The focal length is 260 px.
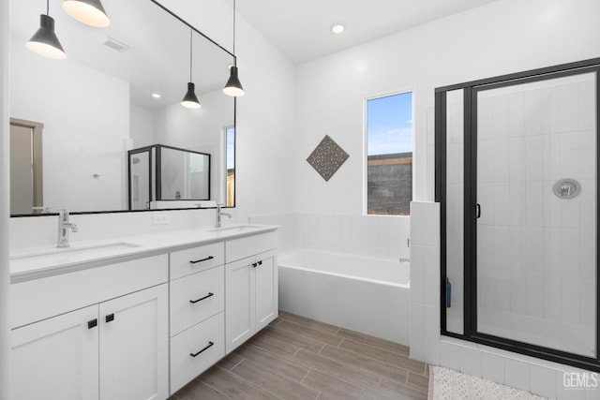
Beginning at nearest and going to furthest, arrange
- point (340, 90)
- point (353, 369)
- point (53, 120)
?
point (53, 120) → point (353, 369) → point (340, 90)

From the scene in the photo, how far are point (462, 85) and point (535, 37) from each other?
3.72 feet

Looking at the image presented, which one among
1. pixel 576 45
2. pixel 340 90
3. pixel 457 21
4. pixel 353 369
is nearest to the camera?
pixel 353 369

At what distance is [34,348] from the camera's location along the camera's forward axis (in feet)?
3.22

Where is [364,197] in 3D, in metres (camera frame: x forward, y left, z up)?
(3.10, -0.76, 0.03)

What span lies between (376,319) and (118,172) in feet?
7.16

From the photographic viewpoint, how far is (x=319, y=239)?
3.35 meters

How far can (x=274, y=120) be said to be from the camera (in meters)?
3.15

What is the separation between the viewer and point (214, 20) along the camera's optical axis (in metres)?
2.37

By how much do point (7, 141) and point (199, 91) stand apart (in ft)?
7.21

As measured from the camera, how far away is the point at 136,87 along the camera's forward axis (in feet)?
5.92

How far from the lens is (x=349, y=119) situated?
3.16 m

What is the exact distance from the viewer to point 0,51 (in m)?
0.25

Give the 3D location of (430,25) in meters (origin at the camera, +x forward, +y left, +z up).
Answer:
(2.68, -1.33, 1.78)

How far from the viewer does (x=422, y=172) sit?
8.98 ft

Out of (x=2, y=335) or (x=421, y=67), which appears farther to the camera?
(x=421, y=67)

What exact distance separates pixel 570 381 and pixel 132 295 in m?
2.43

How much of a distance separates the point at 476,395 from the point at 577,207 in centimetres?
142

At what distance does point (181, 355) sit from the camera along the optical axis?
146 centimetres

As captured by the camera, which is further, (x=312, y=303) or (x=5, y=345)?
(x=312, y=303)

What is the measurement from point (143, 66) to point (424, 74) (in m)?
2.56

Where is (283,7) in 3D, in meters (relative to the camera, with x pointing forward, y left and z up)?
(2.51, 0.16, 1.84)

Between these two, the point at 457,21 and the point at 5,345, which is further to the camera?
the point at 457,21
